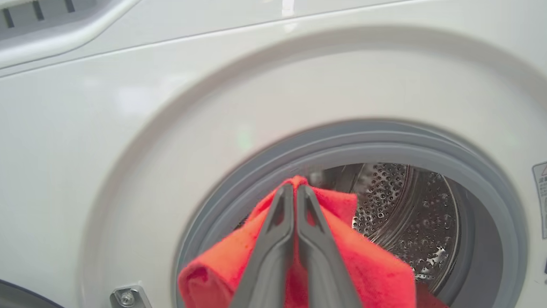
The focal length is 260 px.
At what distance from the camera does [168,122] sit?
0.535 ft

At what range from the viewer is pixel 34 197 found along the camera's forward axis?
6.59 inches

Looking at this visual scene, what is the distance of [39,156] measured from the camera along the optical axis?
0.160 meters

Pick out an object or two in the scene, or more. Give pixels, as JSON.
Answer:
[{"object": "clothes", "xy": [376, 280]}]

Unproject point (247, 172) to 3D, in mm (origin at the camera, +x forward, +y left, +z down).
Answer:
(180, 18, 13)

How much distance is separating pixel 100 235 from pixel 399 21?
0.241m

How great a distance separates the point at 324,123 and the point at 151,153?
0.113 meters

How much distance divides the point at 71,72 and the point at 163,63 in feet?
0.170

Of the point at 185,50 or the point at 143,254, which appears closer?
the point at 185,50

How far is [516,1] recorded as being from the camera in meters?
0.138

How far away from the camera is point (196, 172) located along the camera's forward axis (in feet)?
0.587

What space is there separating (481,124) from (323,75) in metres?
0.120

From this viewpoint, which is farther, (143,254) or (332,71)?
(143,254)

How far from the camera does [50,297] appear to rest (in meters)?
0.188

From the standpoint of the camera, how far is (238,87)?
0.519 ft

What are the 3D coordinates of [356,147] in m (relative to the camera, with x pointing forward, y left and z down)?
(0.174, -0.056, -0.004)

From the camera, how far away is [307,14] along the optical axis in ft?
0.456
